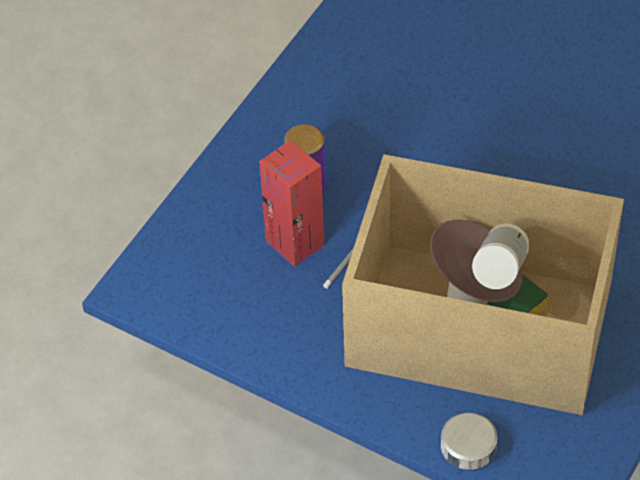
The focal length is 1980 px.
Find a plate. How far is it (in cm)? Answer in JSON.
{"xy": [460, 255], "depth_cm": 310.5}
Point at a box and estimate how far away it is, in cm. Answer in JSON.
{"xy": [292, 202], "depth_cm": 311.9}
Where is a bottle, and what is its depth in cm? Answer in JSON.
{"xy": [501, 256], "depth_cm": 297.1}
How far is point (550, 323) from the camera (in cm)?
290.2
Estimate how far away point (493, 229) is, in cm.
307.2
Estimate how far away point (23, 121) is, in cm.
427.3
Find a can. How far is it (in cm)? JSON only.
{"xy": [469, 441], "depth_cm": 299.8}
